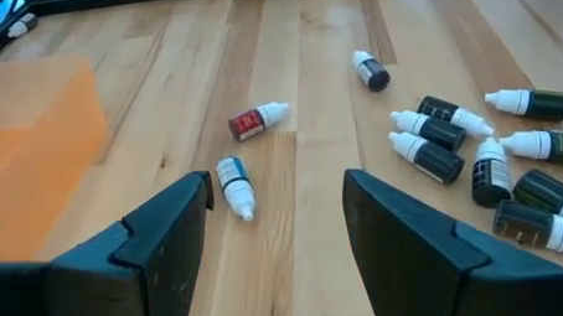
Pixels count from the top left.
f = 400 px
<question>What's the distance from the claw tips to the small dropper bottle at (526,223) in cm? Round it. Just the number.</question>
<answer>17</answer>
<question>What's the distance from the claw tips to the white cap at (409,120) in cm? Round it. Just the number.</question>
<answer>20</answer>
